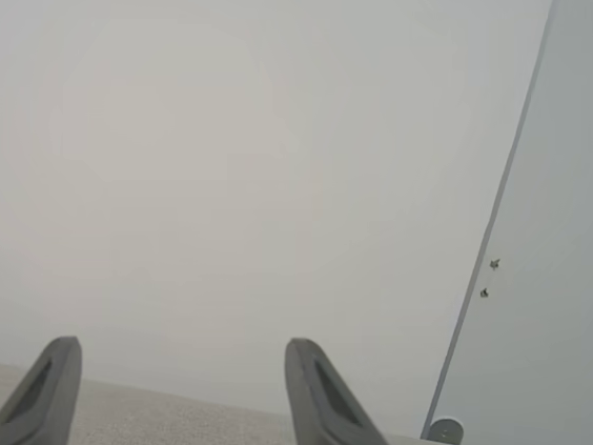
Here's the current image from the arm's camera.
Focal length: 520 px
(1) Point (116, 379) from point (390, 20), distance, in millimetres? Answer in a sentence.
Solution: The estimated distance from point (390, 20) to point (116, 379) is 517 mm.
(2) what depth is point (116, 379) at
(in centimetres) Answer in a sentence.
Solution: The range from the camera to point (116, 379) is 63.3 cm.
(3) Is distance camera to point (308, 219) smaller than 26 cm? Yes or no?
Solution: no
